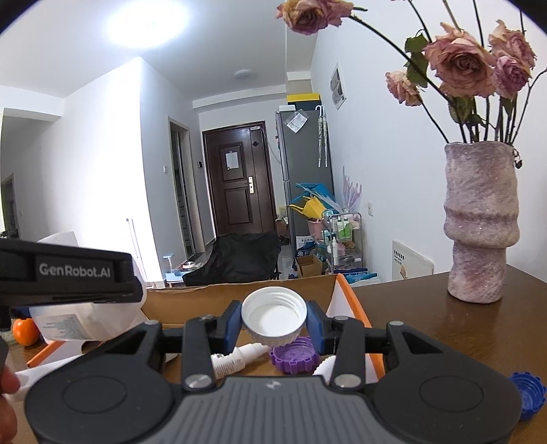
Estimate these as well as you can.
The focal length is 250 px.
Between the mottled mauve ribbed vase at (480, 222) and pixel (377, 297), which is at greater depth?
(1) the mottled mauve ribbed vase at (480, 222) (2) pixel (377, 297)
(2)
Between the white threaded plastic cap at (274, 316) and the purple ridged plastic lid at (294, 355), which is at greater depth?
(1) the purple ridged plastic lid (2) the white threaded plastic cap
(1)
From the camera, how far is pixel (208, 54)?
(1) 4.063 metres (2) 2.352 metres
(2)
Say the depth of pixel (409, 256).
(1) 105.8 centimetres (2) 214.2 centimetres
(1)
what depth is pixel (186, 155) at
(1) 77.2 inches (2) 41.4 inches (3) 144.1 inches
(3)
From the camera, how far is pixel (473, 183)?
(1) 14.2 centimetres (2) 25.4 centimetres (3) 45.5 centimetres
(2)
